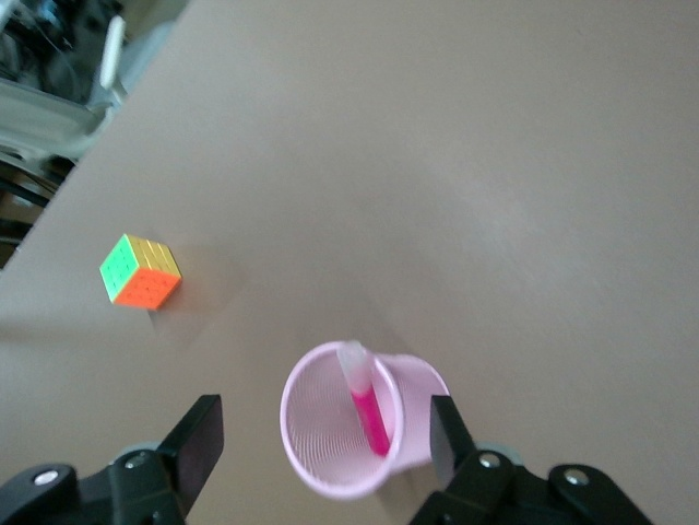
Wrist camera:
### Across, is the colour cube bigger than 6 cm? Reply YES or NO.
YES.

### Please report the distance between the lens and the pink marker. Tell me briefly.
From where the picture was taken, the pink marker is about 25.5 cm away.

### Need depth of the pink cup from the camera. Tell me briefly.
The distance between the lens and the pink cup is 30.4 cm.

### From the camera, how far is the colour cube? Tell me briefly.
The colour cube has a depth from the camera of 48.2 cm.

